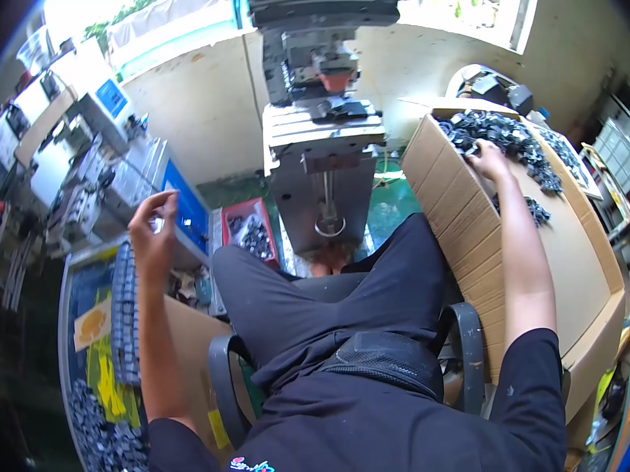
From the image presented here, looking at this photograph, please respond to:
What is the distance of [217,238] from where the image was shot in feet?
4.111

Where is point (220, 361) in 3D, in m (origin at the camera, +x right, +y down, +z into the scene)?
(-0.197, 0.252, 0.420)

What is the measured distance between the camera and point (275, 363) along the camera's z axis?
0.439 m

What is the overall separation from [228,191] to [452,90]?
1.555 meters

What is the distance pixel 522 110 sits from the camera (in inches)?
31.14

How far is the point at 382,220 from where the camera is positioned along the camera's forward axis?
1.348 meters

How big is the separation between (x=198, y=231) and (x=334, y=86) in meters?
0.907

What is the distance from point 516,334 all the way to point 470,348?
0.200 m

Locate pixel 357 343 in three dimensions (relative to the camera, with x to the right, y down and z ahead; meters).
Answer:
(0.073, 0.187, 0.390)

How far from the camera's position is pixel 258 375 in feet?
1.412

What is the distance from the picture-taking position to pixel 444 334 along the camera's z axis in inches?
20.60

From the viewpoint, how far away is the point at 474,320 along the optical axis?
0.394 meters

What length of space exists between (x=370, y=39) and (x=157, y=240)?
122.1 centimetres

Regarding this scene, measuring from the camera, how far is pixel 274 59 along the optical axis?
1.701 ft

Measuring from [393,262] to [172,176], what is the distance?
2.946ft

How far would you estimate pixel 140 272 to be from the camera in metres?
0.264

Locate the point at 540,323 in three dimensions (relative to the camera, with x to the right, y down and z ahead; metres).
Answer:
(0.267, 0.103, 0.179)

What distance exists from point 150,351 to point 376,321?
42.7cm
